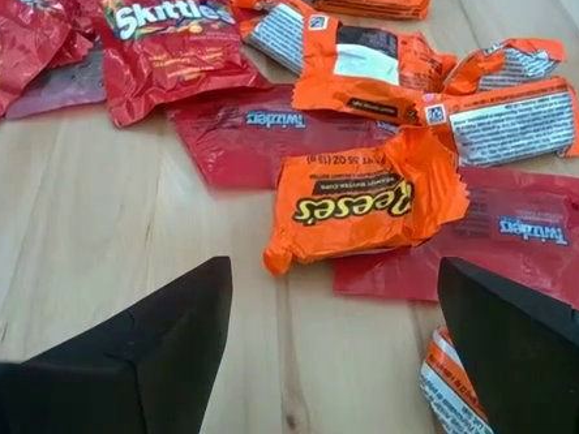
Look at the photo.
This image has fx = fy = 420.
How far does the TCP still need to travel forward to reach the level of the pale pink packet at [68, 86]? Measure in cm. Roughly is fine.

10 centimetres.

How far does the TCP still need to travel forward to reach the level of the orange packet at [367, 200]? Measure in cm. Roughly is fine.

5 centimetres.

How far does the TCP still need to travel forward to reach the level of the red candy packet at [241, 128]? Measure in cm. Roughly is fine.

9 centimetres.

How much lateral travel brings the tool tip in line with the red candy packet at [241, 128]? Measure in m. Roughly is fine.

0.04 metres to the left.

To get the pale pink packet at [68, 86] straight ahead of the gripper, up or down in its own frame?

Up.

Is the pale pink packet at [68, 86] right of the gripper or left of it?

Left.

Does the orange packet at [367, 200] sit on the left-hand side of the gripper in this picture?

Nope.

